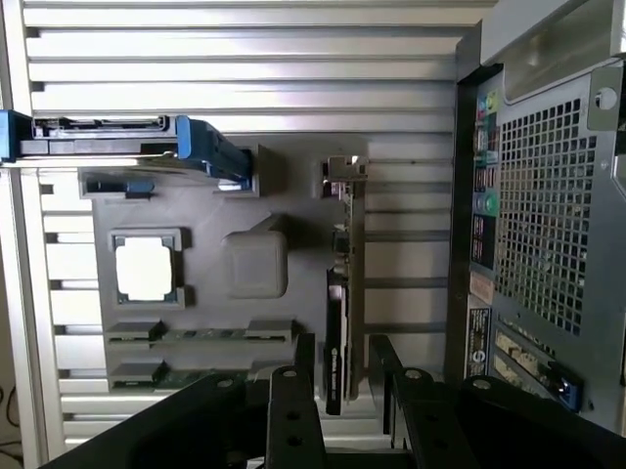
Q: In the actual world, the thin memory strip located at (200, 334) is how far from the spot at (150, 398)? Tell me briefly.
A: Around 0.083 metres.
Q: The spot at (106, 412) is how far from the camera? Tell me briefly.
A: The spot at (106, 412) sits about 0.336 metres away.
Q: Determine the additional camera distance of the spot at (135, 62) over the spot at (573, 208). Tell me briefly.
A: About 0.123 metres further away.
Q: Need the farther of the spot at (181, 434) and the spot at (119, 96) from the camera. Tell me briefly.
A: That's the spot at (119, 96).
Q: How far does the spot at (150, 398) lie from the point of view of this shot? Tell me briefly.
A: 0.333 metres from the camera.
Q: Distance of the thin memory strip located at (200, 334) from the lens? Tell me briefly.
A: The thin memory strip located at (200, 334) sits about 0.310 metres away.
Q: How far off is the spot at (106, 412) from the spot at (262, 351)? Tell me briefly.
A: ~0.154 metres
